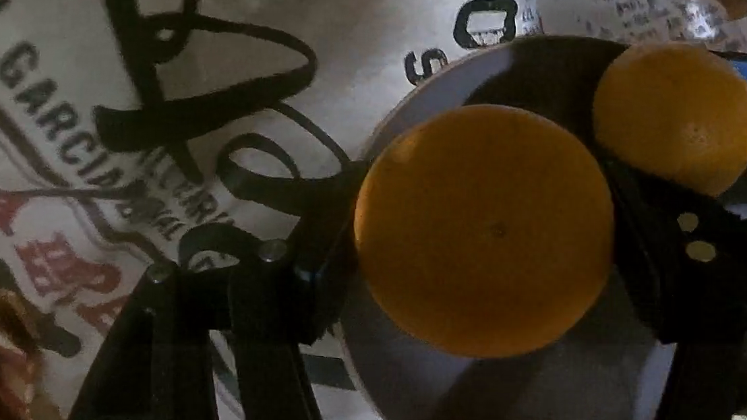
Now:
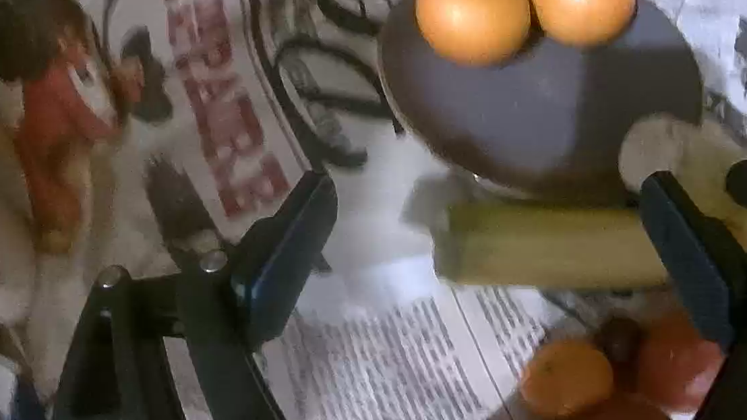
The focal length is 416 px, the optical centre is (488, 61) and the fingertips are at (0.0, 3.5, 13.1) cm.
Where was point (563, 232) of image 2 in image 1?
out of view
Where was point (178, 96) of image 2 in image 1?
[78, 326]
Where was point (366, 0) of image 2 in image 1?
[297, 155]
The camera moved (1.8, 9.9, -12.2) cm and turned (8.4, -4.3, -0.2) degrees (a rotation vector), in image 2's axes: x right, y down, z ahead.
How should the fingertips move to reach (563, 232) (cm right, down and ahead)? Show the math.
In image 1: out of view, so can't triangulate
Depth by eye: about 15.2 cm
Right of the camera: about 3.0 cm
Down from the camera: about 6.7 cm
From the fingertips = (right, down, depth) - fingertips = (3.0, 6.7, 15.2) - (0.0, 3.5, 13.1) = (3.0, 3.2, 2.1) cm
Between the fingers? no
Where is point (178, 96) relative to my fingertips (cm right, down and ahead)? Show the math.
In image 1: (78, 326)
Lens distortion: too large to triangulate
Depth by eye: about 19.3 cm
Right of the camera: about -18.2 cm
Down from the camera: about 2.0 cm
From the fingertips = (right, down, depth) - fingertips = (-18.2, 2.0, 19.3) - (0.0, 3.5, 13.1) = (-18.2, -1.5, 6.2) cm
Between the fingers? no
